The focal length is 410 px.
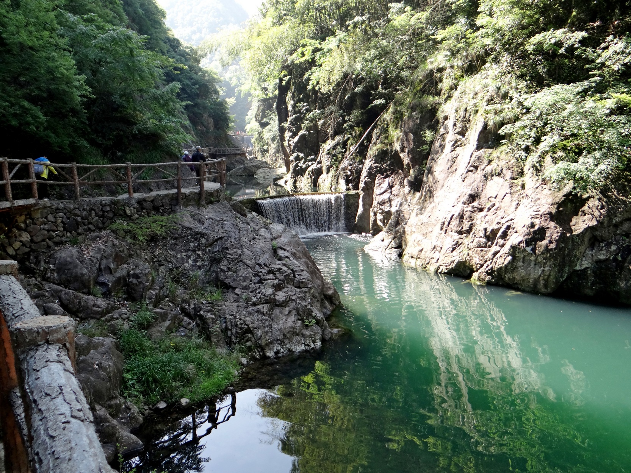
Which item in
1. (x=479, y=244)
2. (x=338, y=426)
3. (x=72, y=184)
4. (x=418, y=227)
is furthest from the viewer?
(x=418, y=227)

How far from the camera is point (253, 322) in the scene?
843 centimetres

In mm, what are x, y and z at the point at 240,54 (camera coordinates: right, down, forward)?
(-6575, -15973, 36000)

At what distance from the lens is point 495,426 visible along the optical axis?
247 inches

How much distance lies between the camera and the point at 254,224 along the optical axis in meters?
10.9

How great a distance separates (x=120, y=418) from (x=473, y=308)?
8.99 m

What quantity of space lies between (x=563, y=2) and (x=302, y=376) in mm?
13058

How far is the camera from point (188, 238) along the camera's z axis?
9.53 meters

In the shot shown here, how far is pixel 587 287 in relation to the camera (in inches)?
435

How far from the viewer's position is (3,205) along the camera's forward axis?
6.69 m

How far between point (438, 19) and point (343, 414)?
18.2m

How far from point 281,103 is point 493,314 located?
94.5ft

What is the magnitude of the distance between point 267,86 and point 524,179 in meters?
32.1

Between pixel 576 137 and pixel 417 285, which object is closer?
pixel 576 137

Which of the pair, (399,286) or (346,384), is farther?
(399,286)

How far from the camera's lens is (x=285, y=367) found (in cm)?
785

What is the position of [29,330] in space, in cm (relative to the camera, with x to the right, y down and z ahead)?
(-201, 66, 288)

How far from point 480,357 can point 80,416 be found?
26.6ft

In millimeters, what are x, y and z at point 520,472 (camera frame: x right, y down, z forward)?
(2635, 3033, 5270)

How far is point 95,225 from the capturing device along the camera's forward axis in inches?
333

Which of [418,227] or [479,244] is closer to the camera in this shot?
[479,244]

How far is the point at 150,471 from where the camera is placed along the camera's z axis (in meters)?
5.15

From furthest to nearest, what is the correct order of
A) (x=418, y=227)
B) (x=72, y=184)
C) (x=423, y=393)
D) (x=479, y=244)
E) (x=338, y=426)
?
(x=418, y=227)
(x=479, y=244)
(x=72, y=184)
(x=423, y=393)
(x=338, y=426)
